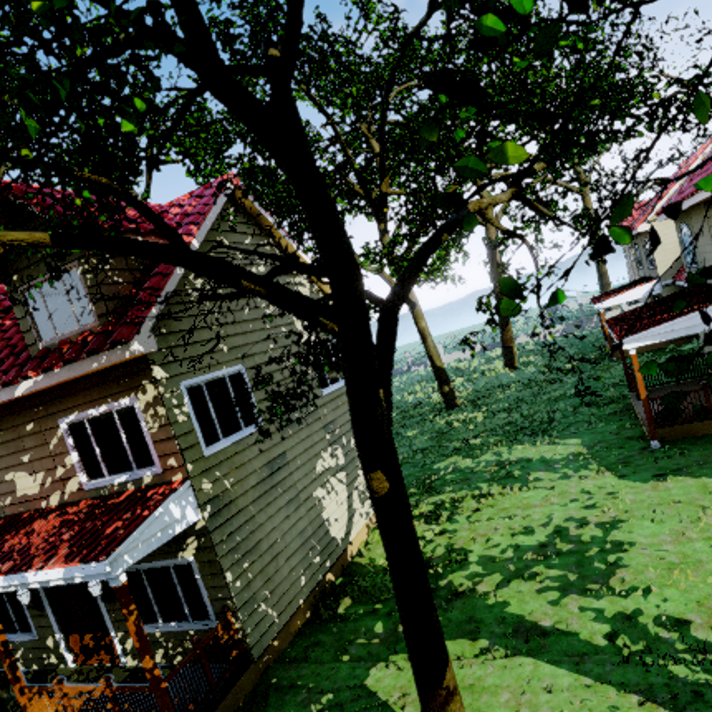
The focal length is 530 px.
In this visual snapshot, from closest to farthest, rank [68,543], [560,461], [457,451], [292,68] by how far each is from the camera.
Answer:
[292,68] → [68,543] → [560,461] → [457,451]

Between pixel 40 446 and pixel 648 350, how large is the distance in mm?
28026

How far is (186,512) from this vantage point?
869 centimetres

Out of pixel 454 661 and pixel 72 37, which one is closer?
pixel 72 37

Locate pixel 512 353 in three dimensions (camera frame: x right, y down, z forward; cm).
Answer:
(1020, -1, 3435)

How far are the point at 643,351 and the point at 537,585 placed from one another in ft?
74.0

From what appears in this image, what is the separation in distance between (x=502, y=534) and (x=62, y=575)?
8.83m

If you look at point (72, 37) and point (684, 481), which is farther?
point (684, 481)

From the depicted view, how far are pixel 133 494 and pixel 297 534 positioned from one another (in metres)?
3.64

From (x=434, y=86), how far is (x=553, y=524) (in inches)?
441

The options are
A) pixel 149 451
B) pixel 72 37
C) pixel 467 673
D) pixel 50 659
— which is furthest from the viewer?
pixel 50 659

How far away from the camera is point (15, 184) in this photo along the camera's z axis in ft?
30.1

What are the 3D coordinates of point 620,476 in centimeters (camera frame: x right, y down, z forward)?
(675, 311, 1320)

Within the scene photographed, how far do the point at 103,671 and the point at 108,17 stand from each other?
11414 mm

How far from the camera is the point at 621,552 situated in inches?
382

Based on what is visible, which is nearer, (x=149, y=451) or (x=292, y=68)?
(x=292, y=68)

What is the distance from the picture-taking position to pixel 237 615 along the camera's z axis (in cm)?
906

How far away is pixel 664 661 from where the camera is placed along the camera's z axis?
6.66 m

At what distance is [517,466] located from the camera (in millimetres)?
16270

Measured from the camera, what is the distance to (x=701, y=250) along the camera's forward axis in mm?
17210

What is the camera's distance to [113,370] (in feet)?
30.1

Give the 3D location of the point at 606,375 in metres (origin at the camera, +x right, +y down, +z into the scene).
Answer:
(11.98, 1.01, 25.02)

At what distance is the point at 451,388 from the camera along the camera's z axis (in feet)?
92.2
